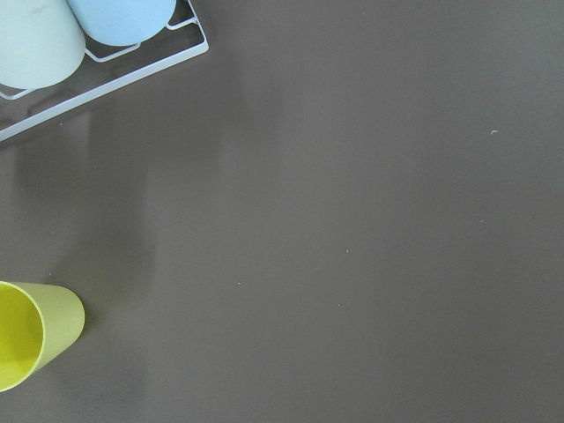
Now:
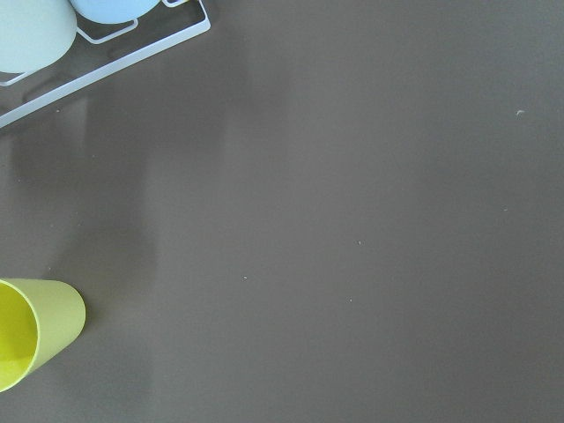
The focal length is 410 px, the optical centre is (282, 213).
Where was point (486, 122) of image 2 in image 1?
[462, 141]
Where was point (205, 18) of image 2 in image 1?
[204, 40]
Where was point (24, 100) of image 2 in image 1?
[29, 114]
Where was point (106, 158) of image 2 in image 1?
[107, 169]
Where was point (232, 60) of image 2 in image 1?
[228, 79]
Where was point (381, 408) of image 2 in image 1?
[365, 408]
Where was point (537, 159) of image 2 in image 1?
[509, 175]
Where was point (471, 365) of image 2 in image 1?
[449, 367]
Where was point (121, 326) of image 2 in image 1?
[118, 330]
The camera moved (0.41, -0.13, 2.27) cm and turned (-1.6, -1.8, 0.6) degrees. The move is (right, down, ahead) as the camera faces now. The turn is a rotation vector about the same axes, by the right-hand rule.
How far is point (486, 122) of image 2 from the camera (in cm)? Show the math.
Match in image 1: (462, 141)
Lens distortion: small
Corrected for the turn = (462, 141) rotated by (1.6, 1.8, -0.6) degrees = (478, 126)
Parallax in x = 478 − 486 = -8 px, too small to triangulate
Estimated depth ≈ 34.8 cm
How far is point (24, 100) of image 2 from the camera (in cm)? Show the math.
Match in image 1: (29, 114)
Lens distortion: small
Corrected for the turn = (29, 114) rotated by (1.6, 1.8, -0.6) degrees = (44, 106)
Parallax in x = 44 − 24 = 20 px
Pixels from centre = 44 − 282 = -238 px
Depth = (focal length × move right − pixels from centre × move ahead) / parallax = (410 × 0.41 − (-238) × 2.27) / 20 = (168.1 − (-540.26)) / 20 = 708.36 / 20 = 35.4 cm
